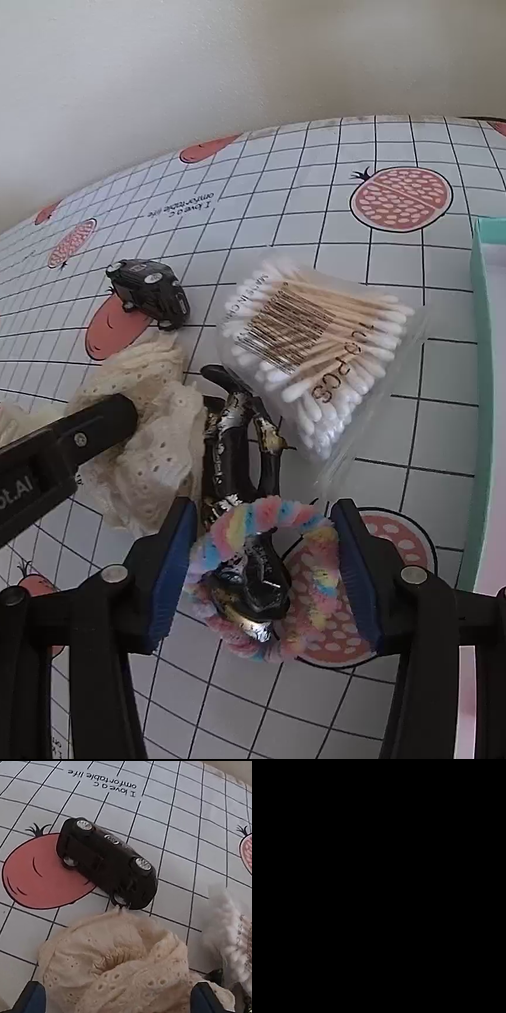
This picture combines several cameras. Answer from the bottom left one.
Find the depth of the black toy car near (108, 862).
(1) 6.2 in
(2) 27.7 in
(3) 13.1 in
1
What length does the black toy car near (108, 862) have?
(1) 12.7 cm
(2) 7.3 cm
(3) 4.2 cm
2
